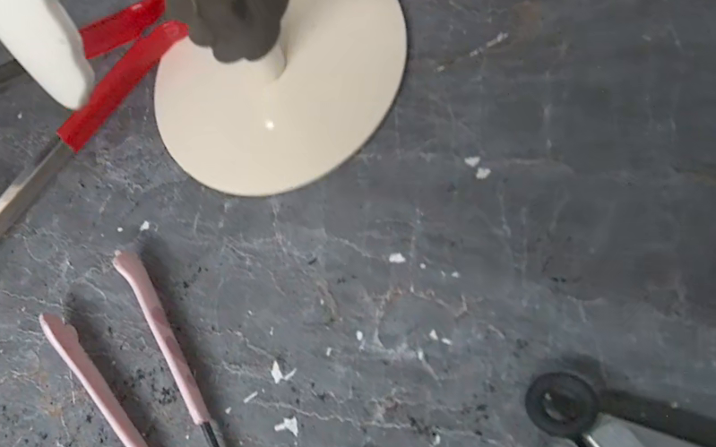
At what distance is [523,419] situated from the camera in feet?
0.903

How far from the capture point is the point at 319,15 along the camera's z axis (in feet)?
1.141

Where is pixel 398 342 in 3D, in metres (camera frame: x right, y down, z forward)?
(0.015, 0.051, 0.291)

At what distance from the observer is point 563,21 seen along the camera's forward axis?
0.332m

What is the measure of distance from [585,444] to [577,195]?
100mm

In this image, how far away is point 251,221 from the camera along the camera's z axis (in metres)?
0.320

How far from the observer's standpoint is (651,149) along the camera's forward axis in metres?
0.307

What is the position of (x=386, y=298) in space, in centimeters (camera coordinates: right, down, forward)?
(1.0, 3.3, 29.8)

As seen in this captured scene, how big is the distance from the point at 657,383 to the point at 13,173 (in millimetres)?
351

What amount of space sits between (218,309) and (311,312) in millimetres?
49

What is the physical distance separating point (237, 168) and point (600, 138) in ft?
0.535

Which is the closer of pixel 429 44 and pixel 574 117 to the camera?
pixel 574 117

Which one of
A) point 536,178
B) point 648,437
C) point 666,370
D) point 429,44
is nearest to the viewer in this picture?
point 648,437

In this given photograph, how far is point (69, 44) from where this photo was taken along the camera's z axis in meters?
0.129

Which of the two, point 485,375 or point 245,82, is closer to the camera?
point 485,375

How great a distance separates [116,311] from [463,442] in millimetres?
184

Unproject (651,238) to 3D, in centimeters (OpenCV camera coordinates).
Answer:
(11.1, 0.8, 29.5)

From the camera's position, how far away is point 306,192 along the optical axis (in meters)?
0.321

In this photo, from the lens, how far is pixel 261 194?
0.320 metres

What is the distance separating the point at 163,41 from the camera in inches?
13.86

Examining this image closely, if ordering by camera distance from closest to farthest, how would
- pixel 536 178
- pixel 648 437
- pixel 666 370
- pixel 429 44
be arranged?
pixel 648 437 → pixel 666 370 → pixel 536 178 → pixel 429 44

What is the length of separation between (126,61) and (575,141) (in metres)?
0.232

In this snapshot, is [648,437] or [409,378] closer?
[648,437]
